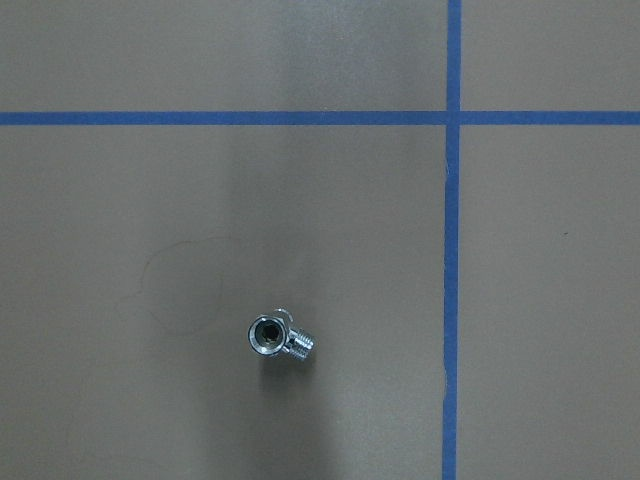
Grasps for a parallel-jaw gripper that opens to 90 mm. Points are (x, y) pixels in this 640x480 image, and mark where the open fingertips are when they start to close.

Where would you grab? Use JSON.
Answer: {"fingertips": [[248, 305], [301, 347]]}

